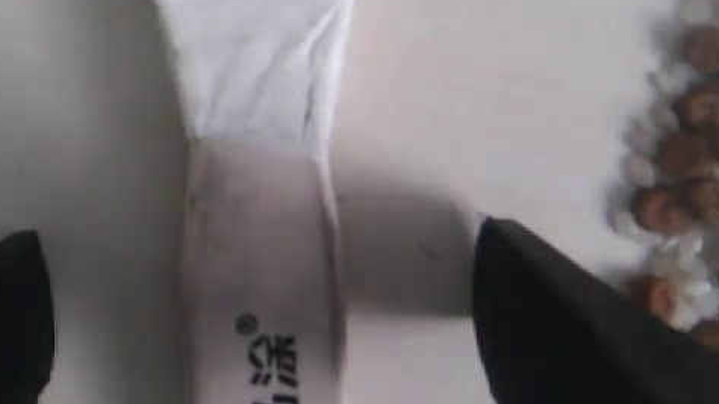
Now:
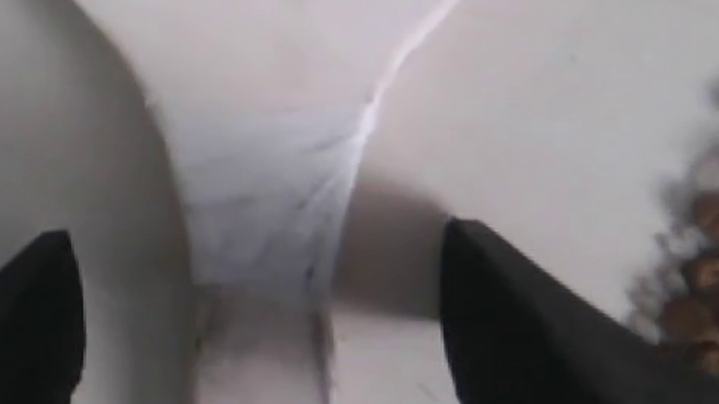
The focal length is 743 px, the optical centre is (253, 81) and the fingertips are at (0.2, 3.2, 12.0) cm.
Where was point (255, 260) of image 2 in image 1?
[251, 104]
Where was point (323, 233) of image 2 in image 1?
[321, 73]
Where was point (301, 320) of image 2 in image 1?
[301, 168]
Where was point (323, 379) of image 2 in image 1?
[326, 227]
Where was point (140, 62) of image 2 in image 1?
out of view
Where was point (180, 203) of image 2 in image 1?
[169, 48]
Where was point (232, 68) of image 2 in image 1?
out of view
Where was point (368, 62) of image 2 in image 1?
out of view
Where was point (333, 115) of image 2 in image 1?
out of view
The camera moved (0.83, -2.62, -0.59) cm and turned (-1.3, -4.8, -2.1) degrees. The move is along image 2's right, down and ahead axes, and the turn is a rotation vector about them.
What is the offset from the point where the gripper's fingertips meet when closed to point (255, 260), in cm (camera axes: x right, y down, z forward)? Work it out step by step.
In image 1: (251, 104)
Lens distortion: small
Corrected for the turn = (251, 104) rotated by (1.3, 4.8, 2.1) degrees = (313, 88)
Shift in y = 88 - 260 = -172 px
Pixels from centre = 88 - 81 = 7 px
Depth = (focal length · move down - pixels from centre · move ahead) / shift = (743 · (-2.62) - 7 · (-0.59)) / (-172) = (-1946.66 - (-4.13)) / (-172) = -1942.53 / (-172) = 11.3 cm
Right of the camera = (x - centre x) · depth / focal length = (255 - 253) · 11.3 / 743 = 0.0 cm
Down from the camera = (y - centre y) · depth / focal length = (260 - 81) · 11.3 / 743 = 2.7 cm
From the fingertips = (right, down, depth) - fingertips = (0.0, 2.7, 11.3) - (0.2, 3.2, 12.0) = (-0.2, -0.5, -0.7) cm
Between the fingers? yes
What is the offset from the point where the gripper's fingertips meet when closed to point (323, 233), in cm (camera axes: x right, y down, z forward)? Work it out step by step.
In image 1: (321, 73)
Lens distortion: small
Corrected for the turn = (321, 73) rotated by (1.3, 4.8, 2.1) degrees = (385, 60)
Shift in y = 60 - 233 = -173 px
Pixels from centre = 60 - 81 = -21 px
Depth = (focal length · move down - pixels from centre · move ahead) / shift = (743 · (-2.62) - (-21) · (-0.59)) / (-173) = (-1946.66 - 12.39) / (-173) = -1959.05 / (-173) = 11.3 cm
Right of the camera = (x - centre x) · depth / focal length = (323 - 253) · 11.3 / 743 = 1.1 cm
Down from the camera = (y - centre y) · depth / focal length = (233 - 81) · 11.3 / 743 = 2.3 cm
From the fingertips = (right, down, depth) - fingertips = (1.1, 2.3, 11.3) - (0.2, 3.2, 12.0) = (0.9, -0.9, -0.7) cm
Between the fingers? maybe
